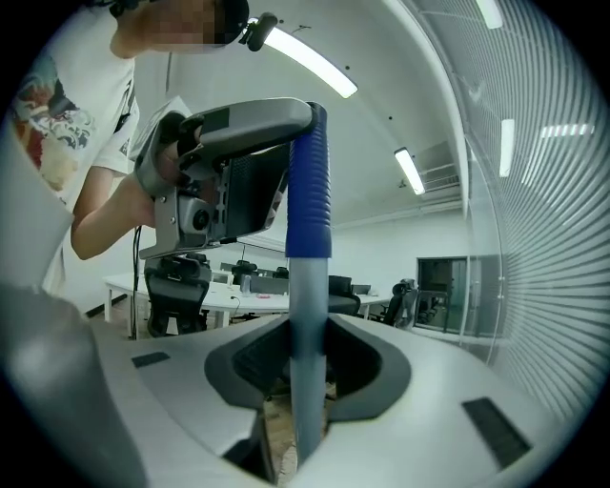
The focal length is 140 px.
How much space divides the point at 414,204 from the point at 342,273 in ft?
10.087

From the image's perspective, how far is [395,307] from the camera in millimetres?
1603

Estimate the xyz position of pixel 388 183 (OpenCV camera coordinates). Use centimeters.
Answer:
(205.4, -163.8, 323.8)

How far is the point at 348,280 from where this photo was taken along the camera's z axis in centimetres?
134.8

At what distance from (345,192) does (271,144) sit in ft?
13.914

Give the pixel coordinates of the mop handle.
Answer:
[306, 324]

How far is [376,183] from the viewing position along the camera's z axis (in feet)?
10.943

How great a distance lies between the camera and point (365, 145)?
2.426m

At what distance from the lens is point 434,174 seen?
2278 mm

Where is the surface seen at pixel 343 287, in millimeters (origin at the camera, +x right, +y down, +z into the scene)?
(346, 399, 1368)

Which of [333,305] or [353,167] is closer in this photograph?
[333,305]

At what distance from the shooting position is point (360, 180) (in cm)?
338.8

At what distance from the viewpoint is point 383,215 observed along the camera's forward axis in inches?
153.07

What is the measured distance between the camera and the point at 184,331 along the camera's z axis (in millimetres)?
956

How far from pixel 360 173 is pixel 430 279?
3244 millimetres

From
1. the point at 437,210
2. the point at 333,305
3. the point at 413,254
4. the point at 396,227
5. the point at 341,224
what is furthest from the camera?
the point at 341,224

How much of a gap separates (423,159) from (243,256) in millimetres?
6349

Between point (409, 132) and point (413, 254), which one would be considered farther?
point (413, 254)
